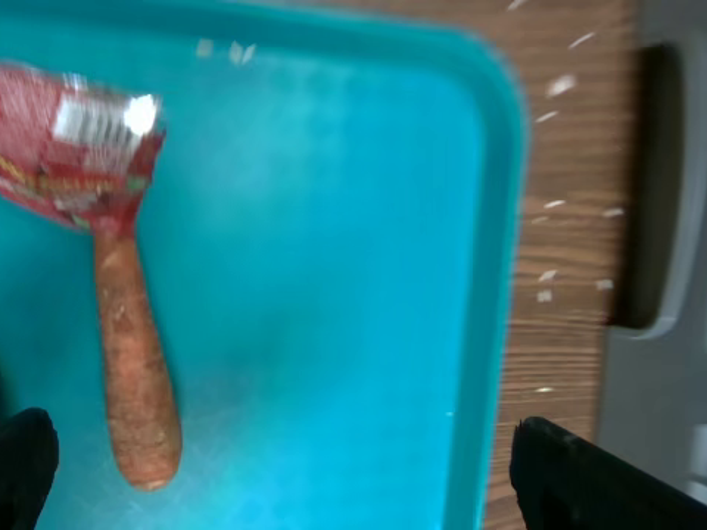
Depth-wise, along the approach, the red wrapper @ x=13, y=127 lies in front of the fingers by 0.112 m.
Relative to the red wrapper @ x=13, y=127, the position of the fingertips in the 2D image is lower.
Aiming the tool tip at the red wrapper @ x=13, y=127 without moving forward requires 0.102 m to the left and 0.041 m up.
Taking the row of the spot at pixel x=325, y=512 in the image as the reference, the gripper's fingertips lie above it.
